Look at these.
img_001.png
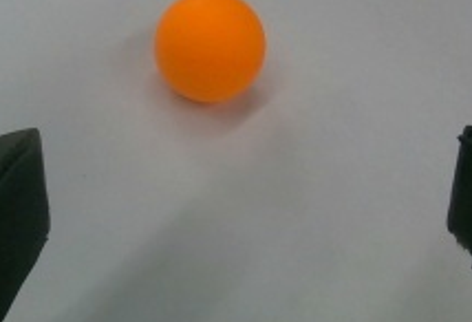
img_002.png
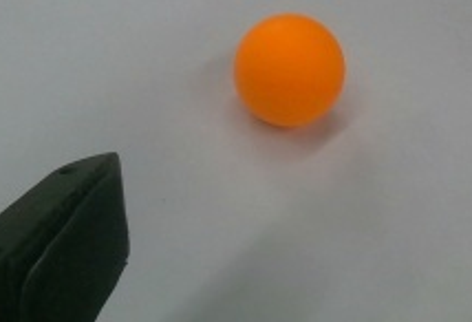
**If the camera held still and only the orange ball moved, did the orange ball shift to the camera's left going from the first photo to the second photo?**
No.

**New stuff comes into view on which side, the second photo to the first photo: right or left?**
Right.

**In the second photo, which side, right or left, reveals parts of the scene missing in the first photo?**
Left.

